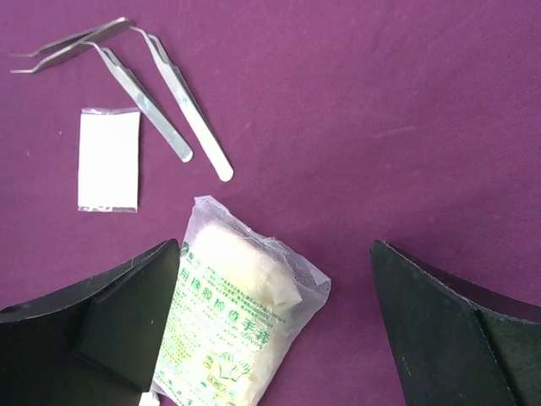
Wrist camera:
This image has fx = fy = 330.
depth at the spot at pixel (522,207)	5 in
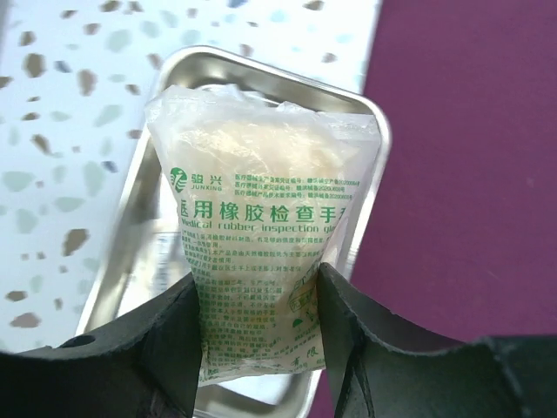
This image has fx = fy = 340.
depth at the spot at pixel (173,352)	3 in
